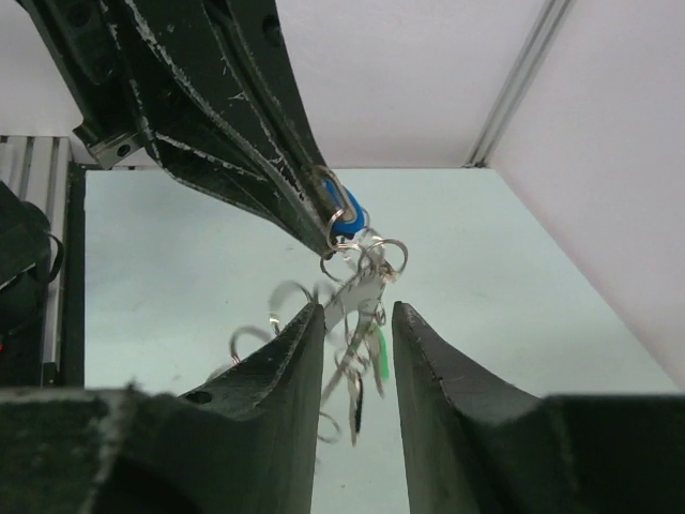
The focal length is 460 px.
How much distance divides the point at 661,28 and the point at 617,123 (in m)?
0.130

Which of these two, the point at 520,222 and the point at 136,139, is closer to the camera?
the point at 136,139

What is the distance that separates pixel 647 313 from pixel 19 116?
91.2 cm

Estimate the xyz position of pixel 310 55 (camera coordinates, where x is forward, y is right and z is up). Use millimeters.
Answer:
(689, -46, 301)

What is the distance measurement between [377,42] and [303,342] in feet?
2.291

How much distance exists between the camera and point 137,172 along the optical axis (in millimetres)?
648

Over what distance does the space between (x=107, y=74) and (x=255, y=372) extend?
124 mm

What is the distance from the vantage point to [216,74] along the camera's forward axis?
14.0 cm

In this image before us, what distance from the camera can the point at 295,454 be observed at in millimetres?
82

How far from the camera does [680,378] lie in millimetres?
605

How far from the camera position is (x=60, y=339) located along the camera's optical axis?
1.508ft

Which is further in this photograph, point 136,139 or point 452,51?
point 452,51

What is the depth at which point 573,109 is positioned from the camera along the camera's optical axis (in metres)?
0.732

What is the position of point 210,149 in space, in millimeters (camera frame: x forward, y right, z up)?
(170, -48, 39)

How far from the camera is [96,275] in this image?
518 mm

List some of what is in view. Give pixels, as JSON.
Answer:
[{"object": "keys", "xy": [353, 375]}]

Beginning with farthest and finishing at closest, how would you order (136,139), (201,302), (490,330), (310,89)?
(310,89)
(490,330)
(201,302)
(136,139)

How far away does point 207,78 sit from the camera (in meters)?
0.139
